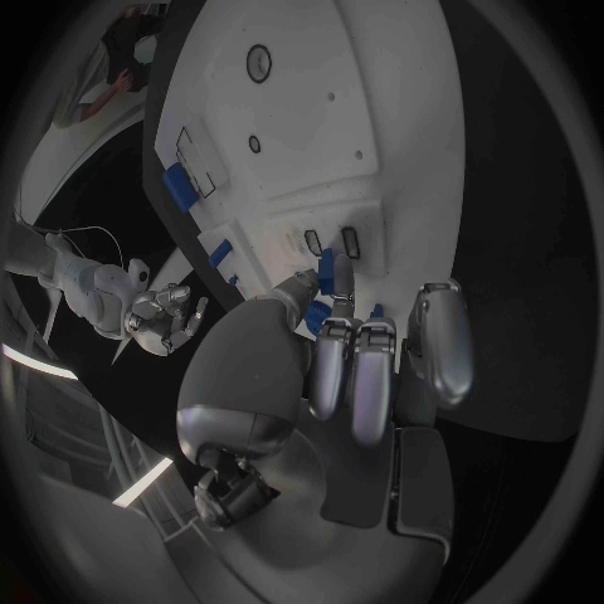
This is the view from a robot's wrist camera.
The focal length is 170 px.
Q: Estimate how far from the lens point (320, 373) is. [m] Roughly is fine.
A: 0.07 m
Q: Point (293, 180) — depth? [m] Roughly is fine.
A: 0.12 m
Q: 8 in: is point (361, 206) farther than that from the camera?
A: no
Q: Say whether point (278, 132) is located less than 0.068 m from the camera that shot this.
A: no
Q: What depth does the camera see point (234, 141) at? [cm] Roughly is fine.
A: 13 cm
